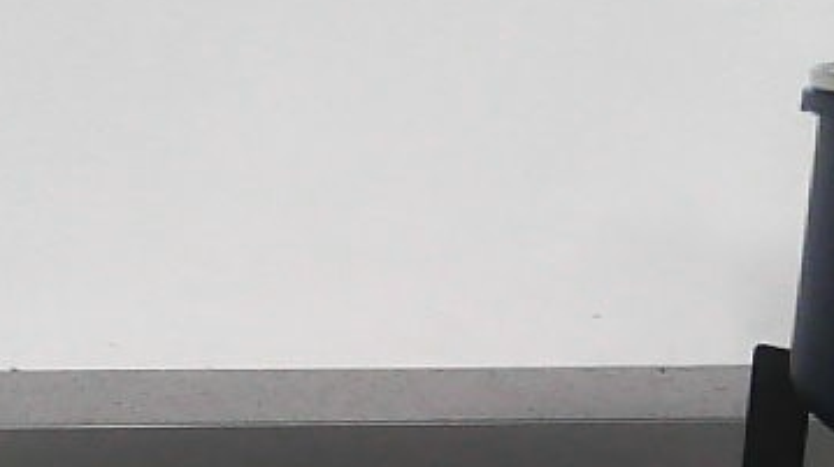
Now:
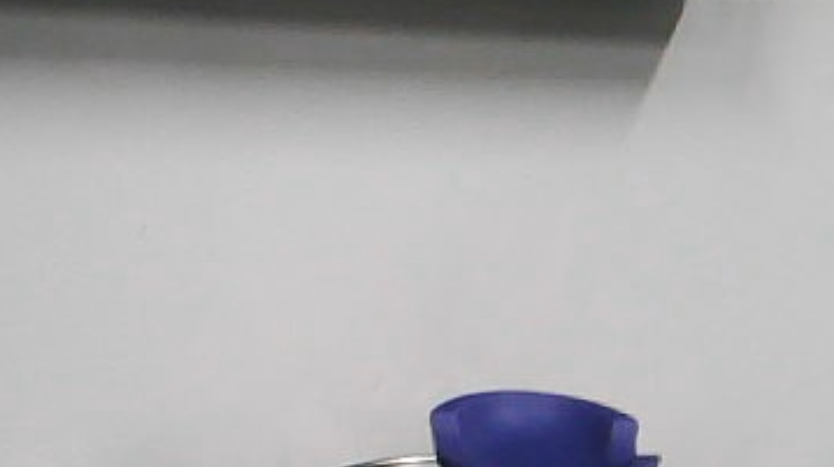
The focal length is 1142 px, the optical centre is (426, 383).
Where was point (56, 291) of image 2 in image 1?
[613, 20]
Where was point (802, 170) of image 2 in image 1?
out of view
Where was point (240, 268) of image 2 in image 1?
[788, 3]
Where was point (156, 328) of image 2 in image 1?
[700, 63]
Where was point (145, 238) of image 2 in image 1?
out of view
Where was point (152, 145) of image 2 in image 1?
out of view
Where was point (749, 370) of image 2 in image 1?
out of view
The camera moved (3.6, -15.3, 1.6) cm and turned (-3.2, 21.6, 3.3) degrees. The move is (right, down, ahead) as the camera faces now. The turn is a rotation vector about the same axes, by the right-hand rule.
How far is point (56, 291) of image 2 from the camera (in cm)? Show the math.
Same point in image 1: (613, 20)
Lens distortion: small
Corrected for the turn = (613, 20) rotated by (3.2, -21.6, -3.3) degrees = (152, -56)
Shift in y = -56 - 291 = -347 px
Pixels from centre = -56 - 383 = -439 px
Depth = (focal length × move down - pixels from centre × move ahead) / shift = (1142 × (-15.3) - (-439) × 1.6) / (-347) = (-17472.6 - (-702.4)) / (-347) = -16770.2 / (-347) = 48.3 cm
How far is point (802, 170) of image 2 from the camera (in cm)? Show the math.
Same point in image 1: out of view, so can't triangulate
Depth by eye ≈ 62.6 cm
